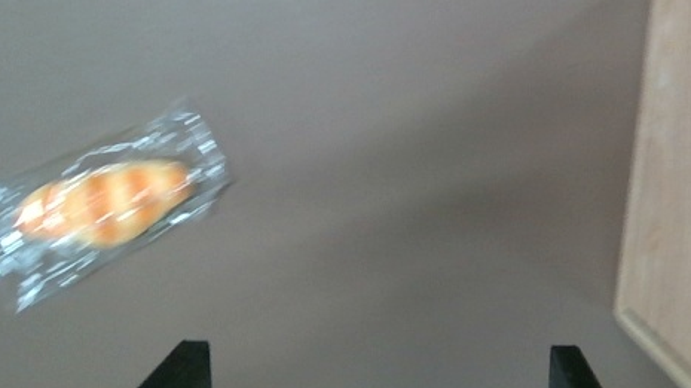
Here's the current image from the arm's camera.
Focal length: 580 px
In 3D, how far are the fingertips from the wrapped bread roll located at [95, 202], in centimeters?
About 35.0 centimeters
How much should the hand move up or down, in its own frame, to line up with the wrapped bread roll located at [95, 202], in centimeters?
Down by 3.9 centimeters
